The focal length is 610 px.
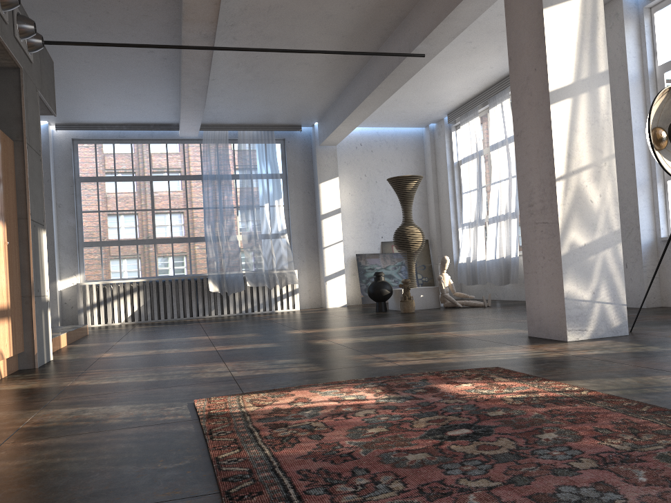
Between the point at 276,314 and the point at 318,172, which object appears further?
the point at 318,172

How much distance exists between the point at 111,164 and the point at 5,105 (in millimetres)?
7104

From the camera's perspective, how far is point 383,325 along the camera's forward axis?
7546 mm

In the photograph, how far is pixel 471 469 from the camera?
6.09 ft

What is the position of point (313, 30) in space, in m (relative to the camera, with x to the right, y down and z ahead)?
(-0.30, -2.97, 8.27)

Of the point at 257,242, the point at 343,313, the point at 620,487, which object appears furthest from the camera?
the point at 257,242

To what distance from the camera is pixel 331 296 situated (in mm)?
13129

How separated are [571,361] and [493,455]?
6.80ft

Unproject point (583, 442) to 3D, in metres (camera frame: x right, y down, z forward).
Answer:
(0.85, 0.65, 2.05)

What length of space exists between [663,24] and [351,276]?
7.94 metres

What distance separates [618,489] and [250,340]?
5.49 meters

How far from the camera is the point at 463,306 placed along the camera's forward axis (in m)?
10.4

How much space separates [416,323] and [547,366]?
383cm

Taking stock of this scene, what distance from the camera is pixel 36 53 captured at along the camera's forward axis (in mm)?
6326

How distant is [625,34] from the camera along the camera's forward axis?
764 centimetres

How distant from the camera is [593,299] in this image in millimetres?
4899

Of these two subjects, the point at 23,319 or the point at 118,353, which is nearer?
the point at 23,319

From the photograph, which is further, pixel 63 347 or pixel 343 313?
pixel 343 313

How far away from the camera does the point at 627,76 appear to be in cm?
762

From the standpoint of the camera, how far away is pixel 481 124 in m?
12.3

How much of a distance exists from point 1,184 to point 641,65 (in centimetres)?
732

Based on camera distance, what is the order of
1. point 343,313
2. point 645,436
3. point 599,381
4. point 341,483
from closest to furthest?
point 341,483
point 645,436
point 599,381
point 343,313

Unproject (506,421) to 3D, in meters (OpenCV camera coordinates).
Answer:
(0.68, 0.68, 2.40)
